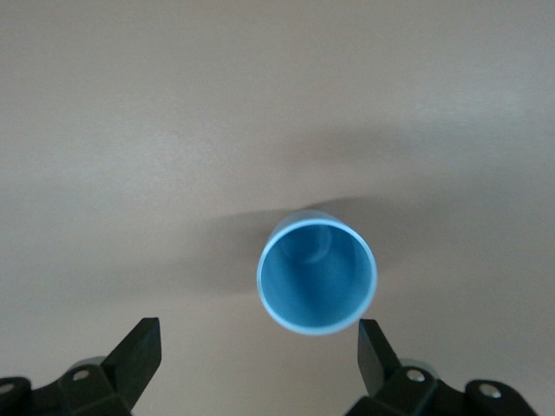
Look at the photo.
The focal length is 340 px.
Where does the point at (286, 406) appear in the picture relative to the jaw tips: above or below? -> In the picture, the point at (286, 406) is below the jaw tips.
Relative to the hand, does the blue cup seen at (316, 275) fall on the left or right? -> The answer is right.
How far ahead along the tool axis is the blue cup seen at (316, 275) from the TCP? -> About 13.2 centimeters, forward only.
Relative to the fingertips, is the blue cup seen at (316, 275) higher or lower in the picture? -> In the picture, the blue cup seen at (316, 275) appears higher than the fingertips.
